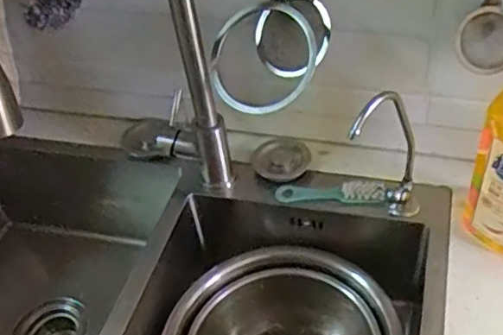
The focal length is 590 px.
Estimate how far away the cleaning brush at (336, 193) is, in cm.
81.7
